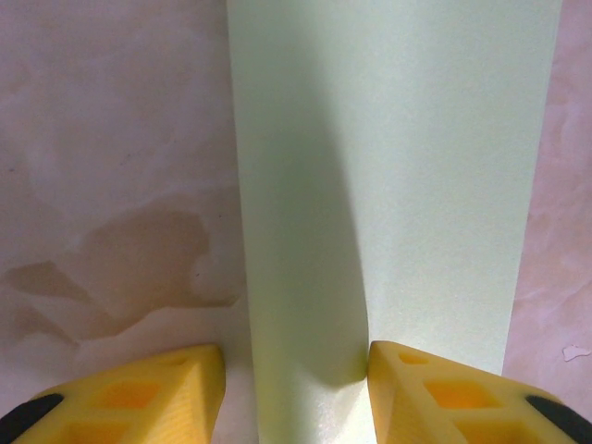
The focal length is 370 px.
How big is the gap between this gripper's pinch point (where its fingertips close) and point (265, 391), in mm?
13

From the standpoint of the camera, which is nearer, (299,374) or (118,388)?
(118,388)

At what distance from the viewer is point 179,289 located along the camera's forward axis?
8.3 centimetres

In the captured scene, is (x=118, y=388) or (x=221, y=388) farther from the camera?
(x=221, y=388)

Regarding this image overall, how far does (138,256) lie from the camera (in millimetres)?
78

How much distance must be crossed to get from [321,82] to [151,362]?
0.230 feet

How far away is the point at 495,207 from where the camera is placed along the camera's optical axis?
105 millimetres

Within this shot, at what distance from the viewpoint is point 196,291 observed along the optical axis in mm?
85

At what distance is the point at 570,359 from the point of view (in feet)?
0.457

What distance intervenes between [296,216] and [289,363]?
38 millimetres

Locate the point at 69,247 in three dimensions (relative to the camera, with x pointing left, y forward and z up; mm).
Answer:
(45, 73, -5)

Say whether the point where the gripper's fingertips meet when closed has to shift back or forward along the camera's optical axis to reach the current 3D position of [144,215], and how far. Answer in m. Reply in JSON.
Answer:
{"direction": "back", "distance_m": 0.017}

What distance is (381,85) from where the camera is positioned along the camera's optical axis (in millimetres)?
84

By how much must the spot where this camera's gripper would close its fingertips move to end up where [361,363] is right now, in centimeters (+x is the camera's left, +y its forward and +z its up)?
(-1.9, 0.7, -0.4)

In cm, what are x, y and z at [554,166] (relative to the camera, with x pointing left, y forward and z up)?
(-8.1, 10.9, 1.8)

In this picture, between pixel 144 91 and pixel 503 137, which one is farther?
pixel 503 137

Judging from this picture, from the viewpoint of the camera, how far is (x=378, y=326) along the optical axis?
0.102 m

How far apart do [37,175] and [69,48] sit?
2.4cm

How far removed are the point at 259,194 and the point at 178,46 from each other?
3.4 centimetres

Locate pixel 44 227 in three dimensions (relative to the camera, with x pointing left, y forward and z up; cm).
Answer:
(4.8, 7.1, 0.0)

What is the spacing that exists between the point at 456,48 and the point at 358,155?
3.6 centimetres

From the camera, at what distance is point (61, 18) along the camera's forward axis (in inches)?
2.49

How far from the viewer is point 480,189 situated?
10.2cm

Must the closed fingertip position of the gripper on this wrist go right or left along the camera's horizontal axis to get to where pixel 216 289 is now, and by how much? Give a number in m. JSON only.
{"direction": "left", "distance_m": 0.018}
